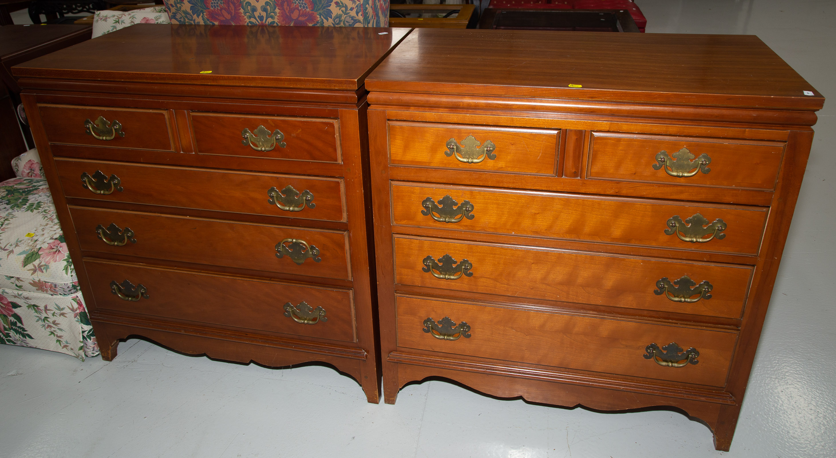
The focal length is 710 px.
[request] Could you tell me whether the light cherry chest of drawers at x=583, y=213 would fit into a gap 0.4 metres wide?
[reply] no
